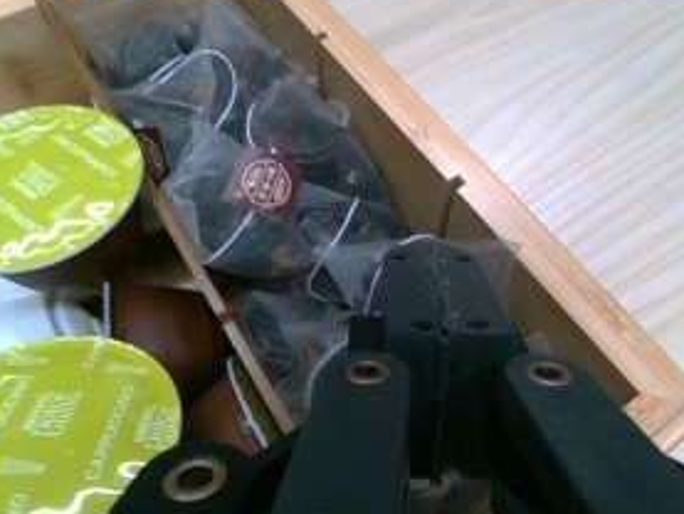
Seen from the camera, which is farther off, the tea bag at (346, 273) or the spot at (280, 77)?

the spot at (280, 77)

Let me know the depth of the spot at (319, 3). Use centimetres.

18.2 cm

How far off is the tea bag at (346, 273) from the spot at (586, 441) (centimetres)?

10.1 cm

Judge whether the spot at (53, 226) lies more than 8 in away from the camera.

no

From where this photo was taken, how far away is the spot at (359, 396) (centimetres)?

6.9 cm

